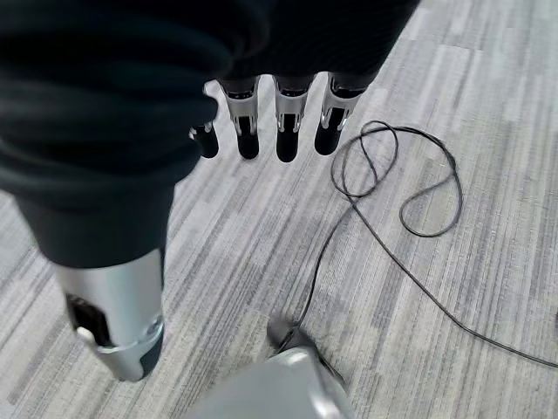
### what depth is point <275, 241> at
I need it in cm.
68.3cm

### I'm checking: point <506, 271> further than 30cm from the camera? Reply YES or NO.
YES

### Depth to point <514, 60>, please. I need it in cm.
76.6cm

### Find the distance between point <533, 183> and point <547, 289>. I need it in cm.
24.7cm

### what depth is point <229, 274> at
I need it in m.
0.670m

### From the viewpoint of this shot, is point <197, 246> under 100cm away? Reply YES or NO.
YES

